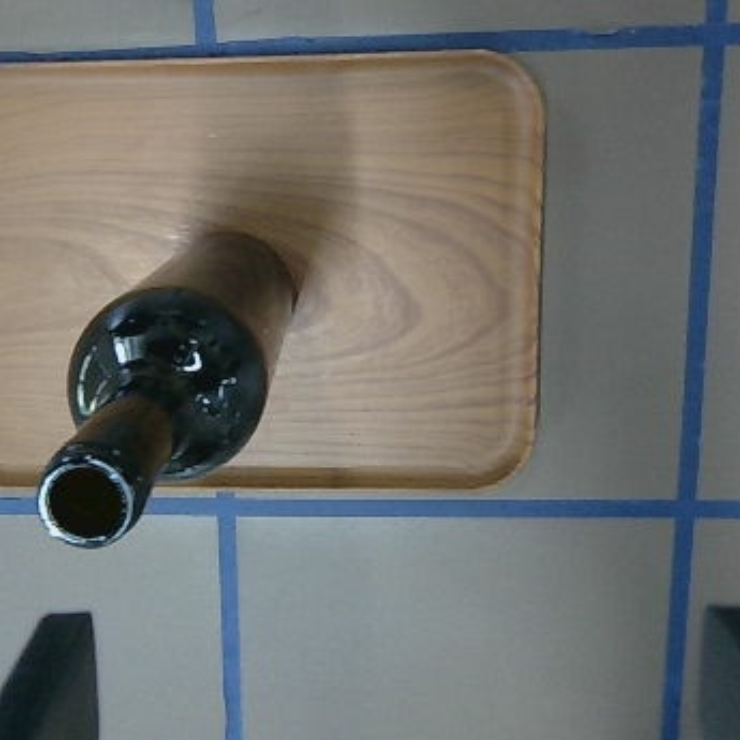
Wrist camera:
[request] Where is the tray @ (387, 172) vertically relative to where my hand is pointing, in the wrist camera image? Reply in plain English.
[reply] From the hand camera's perspective, the tray @ (387, 172) is offset from the gripper centerline by 7.2 cm up.
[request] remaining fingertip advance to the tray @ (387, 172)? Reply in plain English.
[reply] The remaining forward travel before the fingers are even with the tray @ (387, 172) is 34.4 cm.
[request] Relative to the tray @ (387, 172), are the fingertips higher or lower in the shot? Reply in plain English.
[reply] In the shot, the fingertips appear lower than the tray @ (387, 172).
